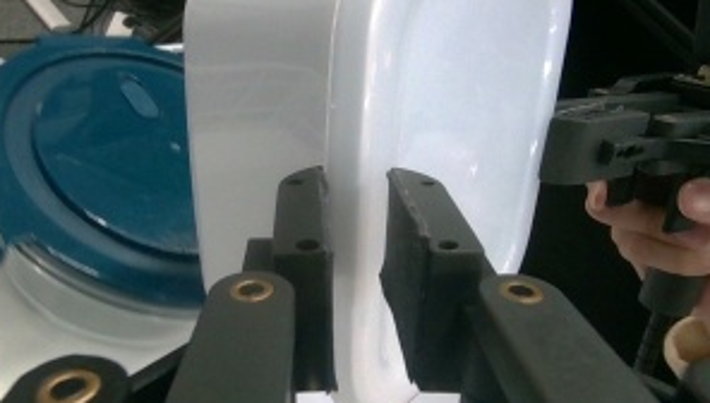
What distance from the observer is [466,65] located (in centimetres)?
16.3

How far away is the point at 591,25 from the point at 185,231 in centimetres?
112.7

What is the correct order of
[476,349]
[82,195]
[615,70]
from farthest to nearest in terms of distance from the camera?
[615,70], [82,195], [476,349]

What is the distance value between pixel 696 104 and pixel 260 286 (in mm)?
227

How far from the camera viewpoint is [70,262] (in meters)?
0.165

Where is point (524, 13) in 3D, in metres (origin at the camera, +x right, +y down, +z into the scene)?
(0.054, -0.060, 0.173)

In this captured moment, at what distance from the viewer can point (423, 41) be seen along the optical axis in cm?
14.1

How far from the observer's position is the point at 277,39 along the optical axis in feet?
0.383

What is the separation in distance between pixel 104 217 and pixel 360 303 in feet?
0.364

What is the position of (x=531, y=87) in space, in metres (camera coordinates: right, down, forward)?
(0.061, -0.040, 0.188)

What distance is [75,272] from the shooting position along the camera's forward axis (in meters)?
0.166

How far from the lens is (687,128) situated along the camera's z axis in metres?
0.193

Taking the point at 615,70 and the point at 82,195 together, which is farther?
the point at 615,70

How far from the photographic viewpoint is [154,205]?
0.197m

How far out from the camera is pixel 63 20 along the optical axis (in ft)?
4.967

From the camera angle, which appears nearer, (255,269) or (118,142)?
(255,269)

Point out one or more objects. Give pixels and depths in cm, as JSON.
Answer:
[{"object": "tub", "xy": [437, 118], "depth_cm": 16.1}, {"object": "dark blue lid", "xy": [82, 159], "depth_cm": 19.0}]

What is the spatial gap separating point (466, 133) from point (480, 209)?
0.111 feet
